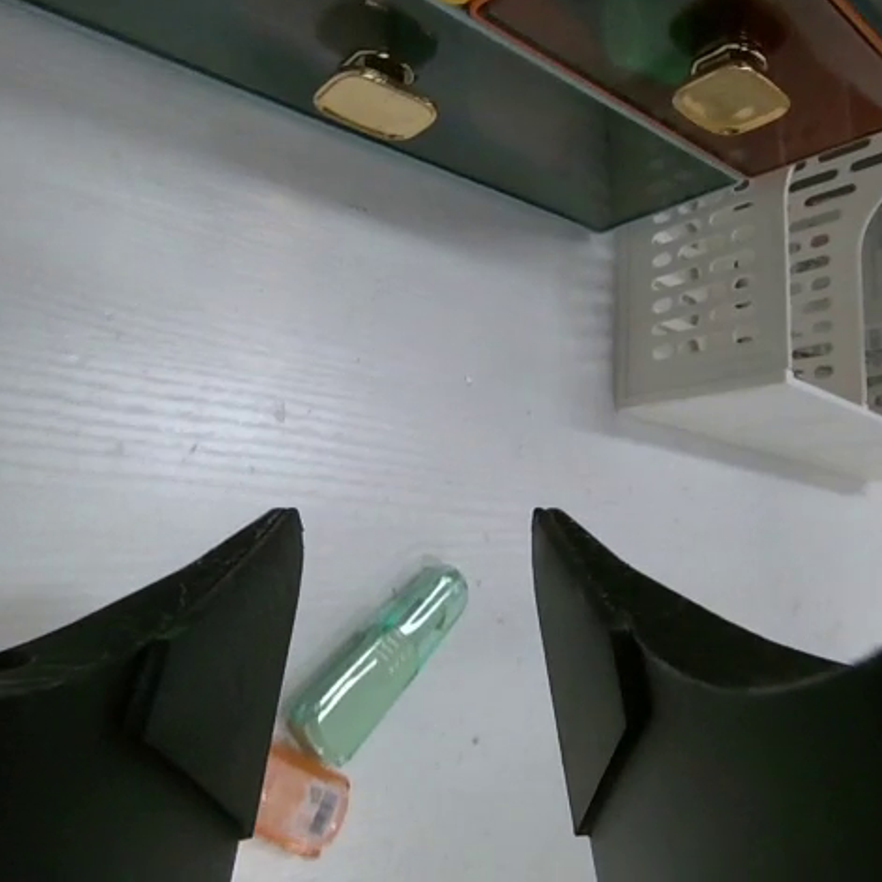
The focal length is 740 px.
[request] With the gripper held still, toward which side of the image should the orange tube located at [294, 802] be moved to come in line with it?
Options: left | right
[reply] right
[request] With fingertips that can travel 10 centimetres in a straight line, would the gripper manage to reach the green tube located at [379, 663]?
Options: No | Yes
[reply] No
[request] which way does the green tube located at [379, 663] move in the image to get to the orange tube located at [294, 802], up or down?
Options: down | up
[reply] down
